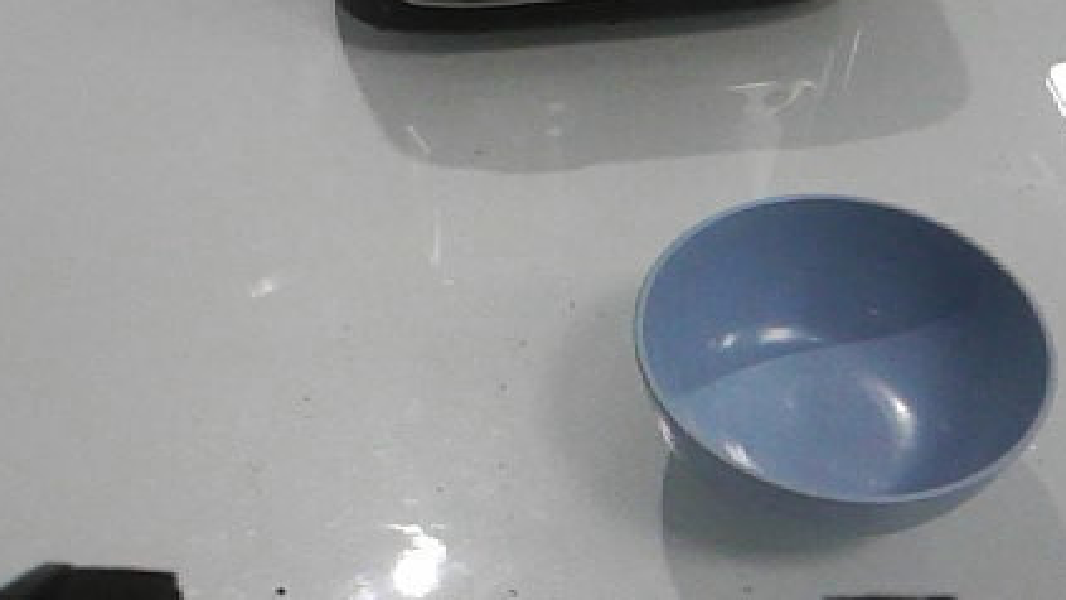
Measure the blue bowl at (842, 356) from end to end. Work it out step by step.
True span ≈ 13.2 cm
Endpoints: (643, 285), (1037, 425)
Span in the image = √((1037 - 643)² + (425 - 285)²) = 418 px
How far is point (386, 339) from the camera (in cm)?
48.5
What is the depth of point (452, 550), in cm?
42.1
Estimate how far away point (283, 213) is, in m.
0.533
